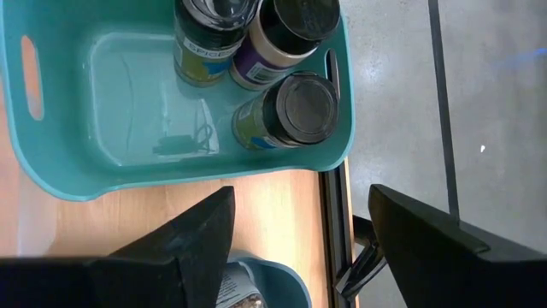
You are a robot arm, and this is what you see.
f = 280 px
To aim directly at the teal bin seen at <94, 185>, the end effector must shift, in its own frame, down.
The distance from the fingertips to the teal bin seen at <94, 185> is 136 mm.
